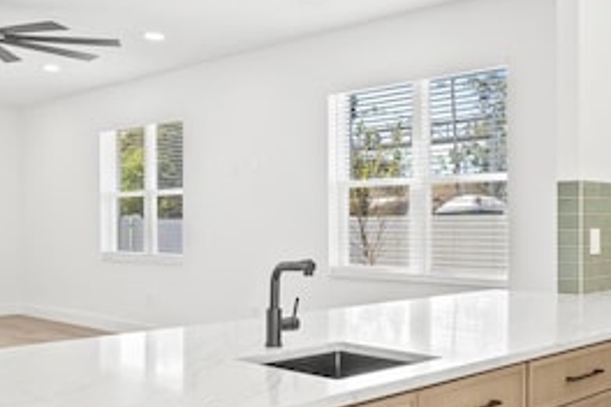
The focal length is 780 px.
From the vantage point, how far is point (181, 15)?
5.81 metres

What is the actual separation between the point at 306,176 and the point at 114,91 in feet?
11.0

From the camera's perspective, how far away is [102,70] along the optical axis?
8.03 meters

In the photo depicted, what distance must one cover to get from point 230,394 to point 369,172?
4.26 metres

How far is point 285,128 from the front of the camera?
6506 millimetres

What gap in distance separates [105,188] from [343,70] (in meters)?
3.99

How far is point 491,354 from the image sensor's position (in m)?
1.98

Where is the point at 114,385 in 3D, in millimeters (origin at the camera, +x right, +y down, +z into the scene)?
(-393, 389, 1775)

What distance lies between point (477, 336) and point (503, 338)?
0.28 ft

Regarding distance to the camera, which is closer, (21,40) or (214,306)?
(21,40)

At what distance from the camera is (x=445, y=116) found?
5.24 m

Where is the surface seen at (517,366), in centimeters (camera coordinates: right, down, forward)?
(58, 45, 206)

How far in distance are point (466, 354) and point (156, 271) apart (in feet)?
21.0

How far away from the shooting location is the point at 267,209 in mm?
6673

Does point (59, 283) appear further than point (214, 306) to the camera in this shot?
Yes

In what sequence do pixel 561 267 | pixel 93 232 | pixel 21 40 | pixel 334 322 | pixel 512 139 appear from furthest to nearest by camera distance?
1. pixel 93 232
2. pixel 21 40
3. pixel 512 139
4. pixel 561 267
5. pixel 334 322

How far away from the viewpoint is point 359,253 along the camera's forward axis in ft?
19.4

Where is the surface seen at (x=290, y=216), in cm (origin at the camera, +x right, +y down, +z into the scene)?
(-9, 10, 643)

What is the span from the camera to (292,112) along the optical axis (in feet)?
21.2

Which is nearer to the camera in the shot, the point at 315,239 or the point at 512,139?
the point at 512,139

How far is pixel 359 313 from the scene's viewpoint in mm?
2819

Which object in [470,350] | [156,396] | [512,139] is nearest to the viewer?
[156,396]

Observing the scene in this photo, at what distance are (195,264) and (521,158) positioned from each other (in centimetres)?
380
